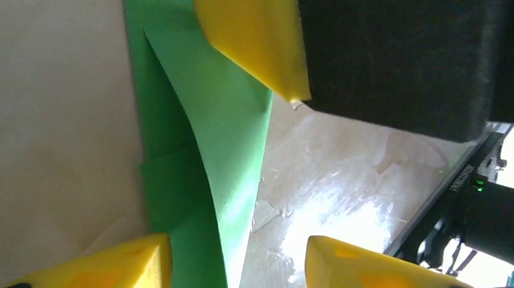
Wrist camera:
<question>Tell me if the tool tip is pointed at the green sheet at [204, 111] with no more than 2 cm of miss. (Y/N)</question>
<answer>N</answer>
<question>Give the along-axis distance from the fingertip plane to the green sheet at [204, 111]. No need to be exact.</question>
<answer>2 cm more.</answer>
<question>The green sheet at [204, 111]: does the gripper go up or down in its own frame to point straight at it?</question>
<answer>You'd move up.</answer>
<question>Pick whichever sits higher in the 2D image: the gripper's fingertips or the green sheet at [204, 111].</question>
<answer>The green sheet at [204, 111] is higher in the 2D image.</answer>
